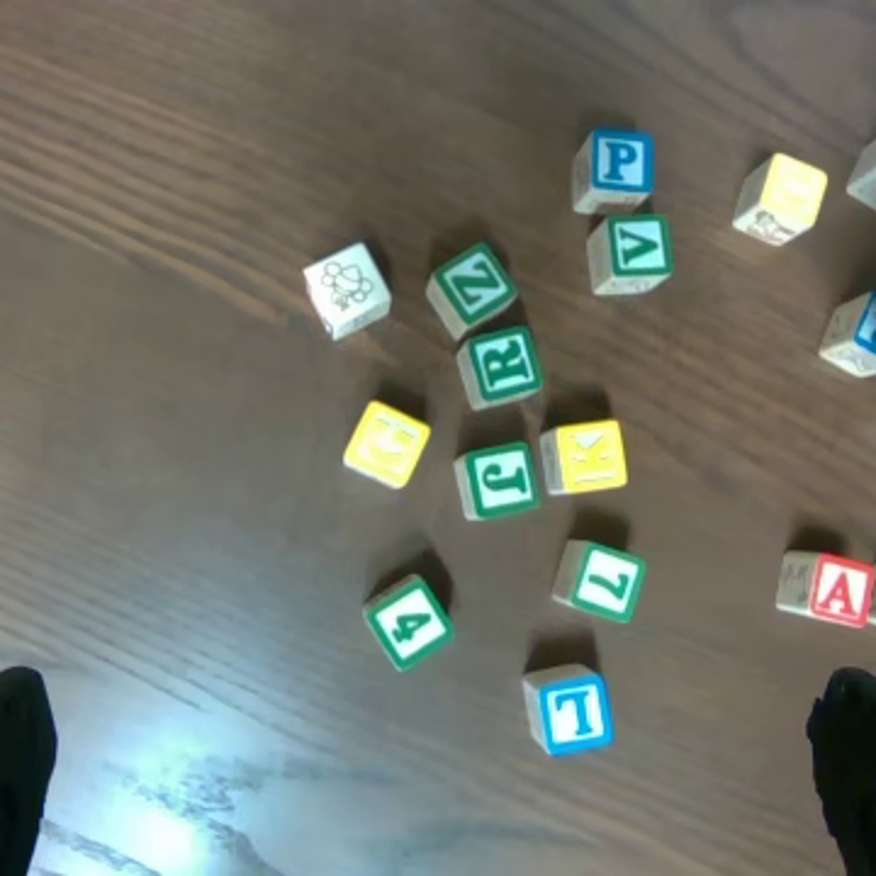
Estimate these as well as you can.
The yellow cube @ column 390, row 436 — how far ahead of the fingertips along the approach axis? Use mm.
244 millimetres.
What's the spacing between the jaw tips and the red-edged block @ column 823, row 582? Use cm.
33.3 centimetres.
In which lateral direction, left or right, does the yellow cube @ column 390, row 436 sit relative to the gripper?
Left.
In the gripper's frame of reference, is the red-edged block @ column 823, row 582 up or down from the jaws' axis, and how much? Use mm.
Down: 151 millimetres.
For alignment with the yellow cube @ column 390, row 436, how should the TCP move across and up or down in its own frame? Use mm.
Left: 16 millimetres; down: 81 millimetres.
